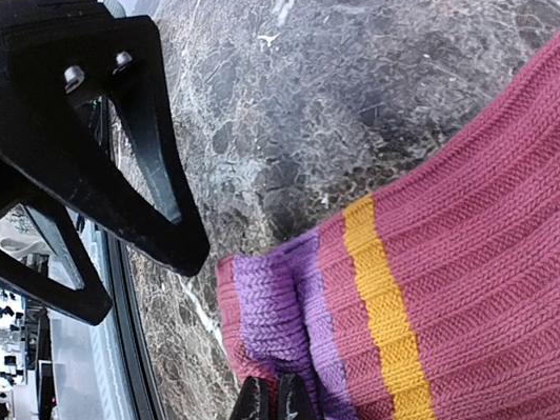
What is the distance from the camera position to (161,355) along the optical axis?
0.181 metres

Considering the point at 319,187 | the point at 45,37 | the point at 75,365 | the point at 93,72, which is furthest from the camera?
the point at 75,365

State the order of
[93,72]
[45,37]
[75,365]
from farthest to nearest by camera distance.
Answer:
[75,365]
[93,72]
[45,37]

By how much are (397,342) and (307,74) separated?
9.5cm

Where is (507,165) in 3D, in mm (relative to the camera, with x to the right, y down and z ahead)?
(46, -9, 62)

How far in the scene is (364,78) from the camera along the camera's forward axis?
10.3 centimetres

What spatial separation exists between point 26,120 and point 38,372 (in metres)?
0.806

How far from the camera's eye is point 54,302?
4.28 inches

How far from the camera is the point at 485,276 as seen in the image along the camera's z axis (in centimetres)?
6.2

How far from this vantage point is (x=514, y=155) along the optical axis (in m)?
0.061

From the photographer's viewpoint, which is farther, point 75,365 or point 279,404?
point 75,365

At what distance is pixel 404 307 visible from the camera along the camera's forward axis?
74 mm

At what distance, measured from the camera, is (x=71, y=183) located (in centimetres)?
7.2

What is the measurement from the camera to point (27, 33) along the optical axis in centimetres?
5.8

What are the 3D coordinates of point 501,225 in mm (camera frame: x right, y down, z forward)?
(44, 3, 62)

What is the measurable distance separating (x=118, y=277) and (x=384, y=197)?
240 millimetres

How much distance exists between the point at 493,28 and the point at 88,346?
15.10 inches

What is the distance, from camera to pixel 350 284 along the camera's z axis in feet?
0.277

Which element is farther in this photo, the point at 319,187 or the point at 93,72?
the point at 319,187

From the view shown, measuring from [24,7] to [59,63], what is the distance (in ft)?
0.057

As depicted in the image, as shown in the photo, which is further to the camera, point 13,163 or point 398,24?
point 398,24

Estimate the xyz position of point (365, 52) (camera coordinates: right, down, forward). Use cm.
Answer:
(2.7, -5.0, 10.4)

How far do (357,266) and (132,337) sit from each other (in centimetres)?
19.4
